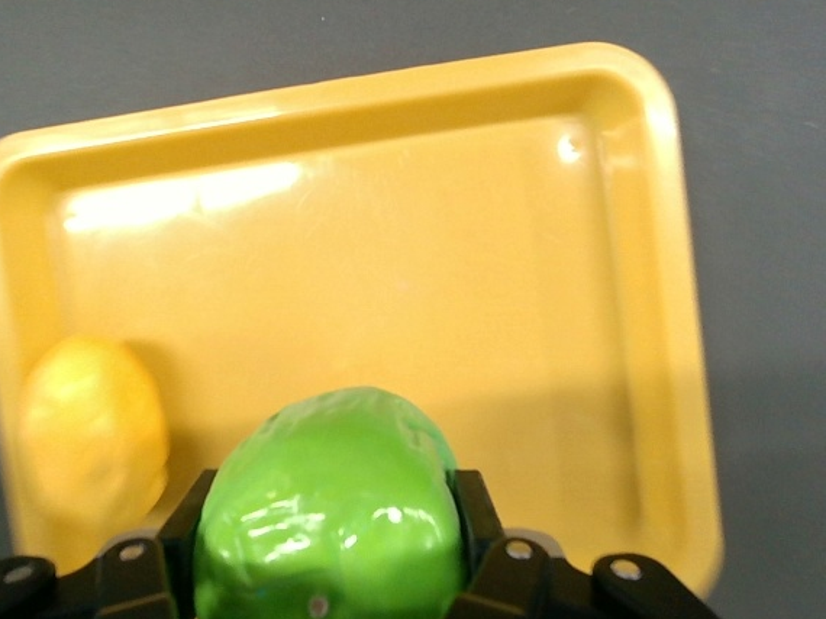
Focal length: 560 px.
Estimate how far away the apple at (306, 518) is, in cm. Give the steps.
Physical size ≈ 5.9 cm
Edge pixels: (200, 518), (460, 518)
Apparent size = 460 - 200 = 260 px
Distance from the camera = focal length × physical size / apparent size = 560 × 5.9 / 260 = 12.7 cm
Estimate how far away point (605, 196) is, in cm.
27.1
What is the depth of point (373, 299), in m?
0.28
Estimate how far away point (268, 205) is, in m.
0.28
